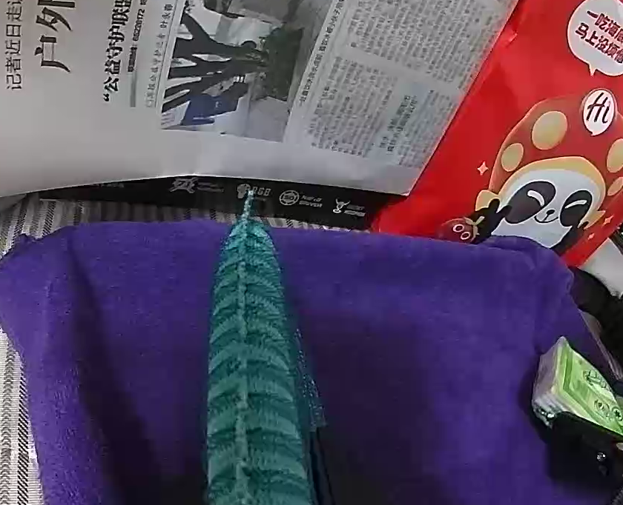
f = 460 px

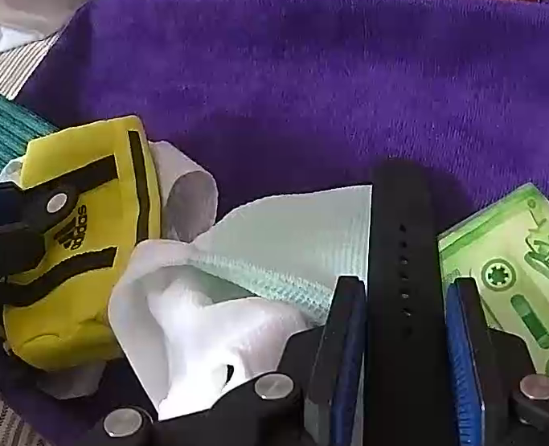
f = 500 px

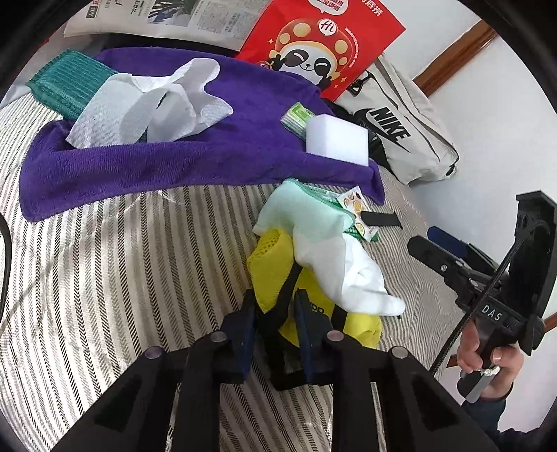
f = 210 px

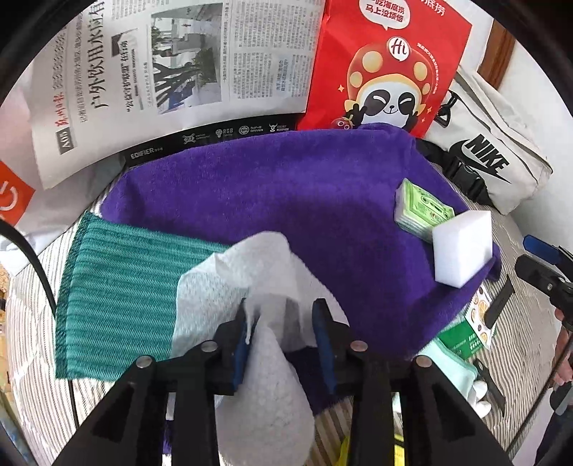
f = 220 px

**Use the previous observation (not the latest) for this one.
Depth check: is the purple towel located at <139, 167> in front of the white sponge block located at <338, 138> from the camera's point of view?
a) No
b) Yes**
b

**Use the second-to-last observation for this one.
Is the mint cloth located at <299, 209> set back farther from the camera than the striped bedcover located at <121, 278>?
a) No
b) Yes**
b

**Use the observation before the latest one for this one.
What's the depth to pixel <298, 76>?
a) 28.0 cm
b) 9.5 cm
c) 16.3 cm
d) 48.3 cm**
a

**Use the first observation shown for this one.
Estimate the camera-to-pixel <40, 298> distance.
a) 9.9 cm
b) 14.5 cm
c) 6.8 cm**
b

